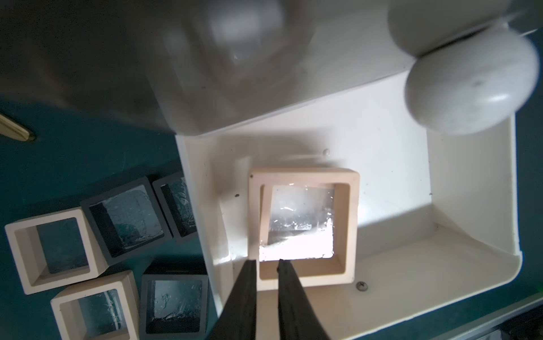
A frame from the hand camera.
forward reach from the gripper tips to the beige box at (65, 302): 5.4 cm
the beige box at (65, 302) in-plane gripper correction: Left by 21.3 cm, down by 12.0 cm
